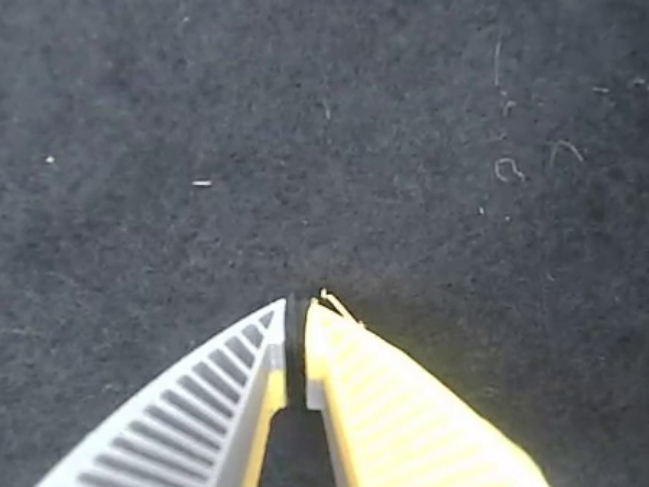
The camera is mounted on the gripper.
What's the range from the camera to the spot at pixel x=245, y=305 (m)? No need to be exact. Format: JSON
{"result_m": 0.13}
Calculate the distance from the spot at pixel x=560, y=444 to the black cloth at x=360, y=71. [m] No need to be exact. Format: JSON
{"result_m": 0.09}
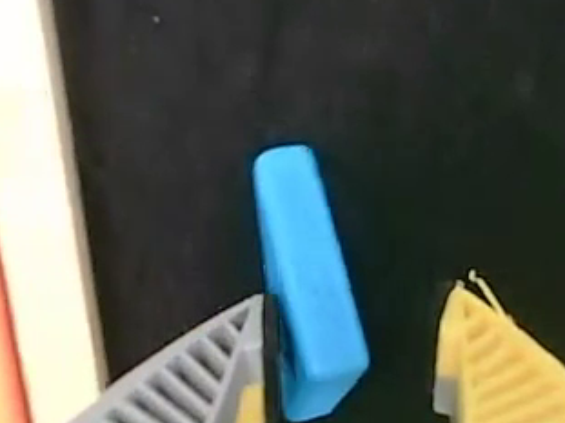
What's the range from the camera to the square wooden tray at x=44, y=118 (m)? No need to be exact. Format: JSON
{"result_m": 0.12}
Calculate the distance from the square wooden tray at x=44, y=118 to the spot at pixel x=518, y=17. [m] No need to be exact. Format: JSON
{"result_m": 0.07}
